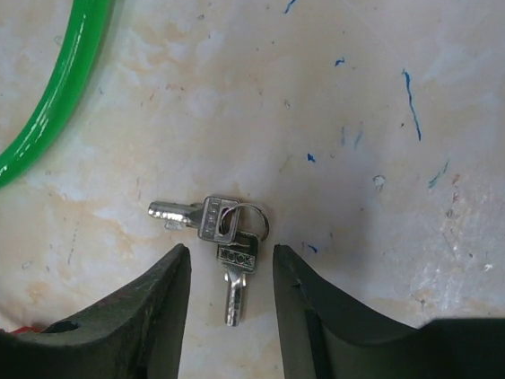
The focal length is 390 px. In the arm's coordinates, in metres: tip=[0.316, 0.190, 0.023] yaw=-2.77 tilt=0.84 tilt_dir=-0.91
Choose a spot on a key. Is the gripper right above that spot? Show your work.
Key: at (236, 254)
Spot straight below the gripper: (236, 250)
Offset right in the image ~ -0.001 m
Offset up in the image ~ -0.002 m
Image right, in the arm's axes = (cos(yaw), sin(yaw)) = (cos(-2.77), sin(-2.77)) = (-0.932, -0.363)
Image up, in the arm's axes = (-sin(yaw), cos(yaw)) = (0.363, -0.932)
Move = offset right * image right + offset up * image up = -0.001 * (-0.932, -0.363) + (-0.002) * (0.363, -0.932) = (0.000, 0.002) m
New position = tip + move = (0.316, 0.190) + (0.000, 0.002) = (0.316, 0.192) m
Length of the move = sqrt(0.000**2 + 0.002**2) = 0.002 m
Lined up (within 0.02 m)? 0.002 < 0.02, so yes
